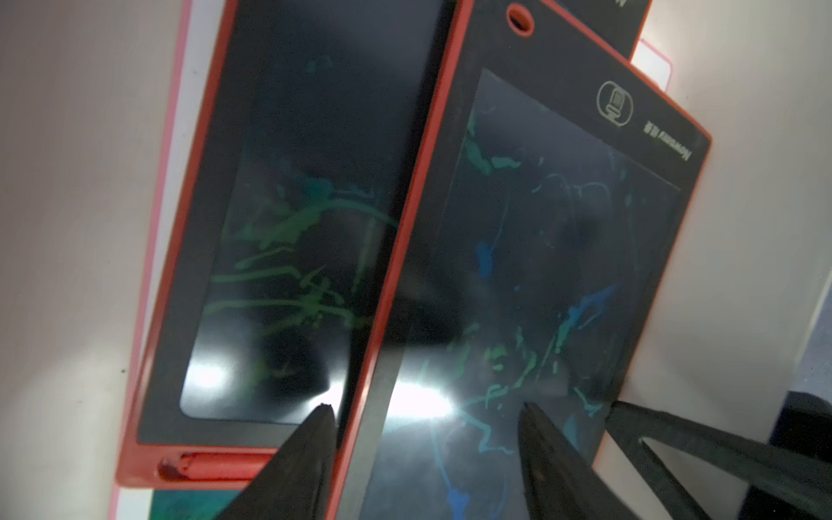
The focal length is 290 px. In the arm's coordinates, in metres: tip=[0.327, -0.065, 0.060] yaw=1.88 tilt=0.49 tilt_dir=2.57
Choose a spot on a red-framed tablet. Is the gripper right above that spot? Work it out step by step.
Red-framed tablet: pixel (561, 156)
Spot straight below the gripper: (400, 387)
Gap right in the image ≈ 0.066 m
Gap up in the image ≈ 0.082 m
Image right, in the arm's axes = (cos(yaw), sin(yaw)) = (cos(1.88), sin(1.88)) = (-0.304, 0.953)
Image up, in the arm's axes = (-sin(yaw), cos(yaw)) = (-0.953, -0.304)
Move = gap right * image right + gap up * image up = 0.066 * (-0.304, 0.953) + 0.082 * (-0.953, -0.304) = (-0.098, 0.038) m
Goal = tip + move = (0.327, -0.065) + (-0.098, 0.038) = (0.229, -0.027) m
Distance to move = sqrt((-0.098)^2 + 0.038^2) = 0.105 m
Lined up (within 0.02 m)? 0.105 >= 0.02, so no
